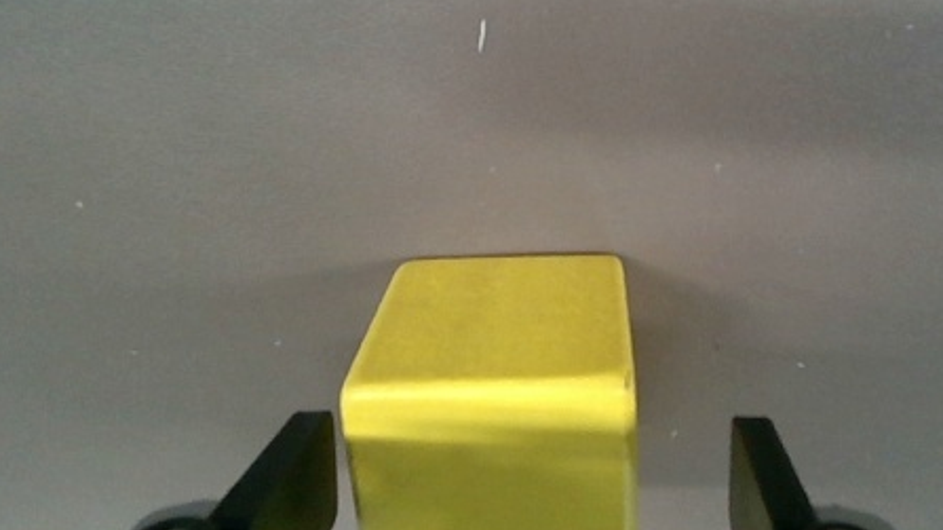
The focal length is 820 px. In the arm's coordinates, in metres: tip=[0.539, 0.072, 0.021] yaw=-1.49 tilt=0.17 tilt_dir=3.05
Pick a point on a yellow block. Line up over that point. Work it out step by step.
Yellow block: at (488, 400)
Where the gripper would land: (540, 448)
Offset right in the picture ≈ -0.006 m
Offset up in the picture ≈ 0.025 m
Picture right, in the arm's axes = (cos(yaw), sin(yaw)) = (cos(-1.49), sin(-1.49)) = (0.081, -0.997)
Picture up, in the arm's axes = (-sin(yaw), cos(yaw)) = (0.997, 0.081)
Move = offset right × picture right + offset up × picture up = -0.006 × (0.081, -0.997) + 0.025 × (0.997, 0.081) = (0.024, 0.008) m
Target = tip + move = (0.539, 0.072) + (0.024, 0.008) = (0.563, 0.080) m
Distance to move = √(0.024² + 0.008²) = 0.025 m
Lined up to begin with (within 0.02 m)? 0.025 ≥ 0.02, so no
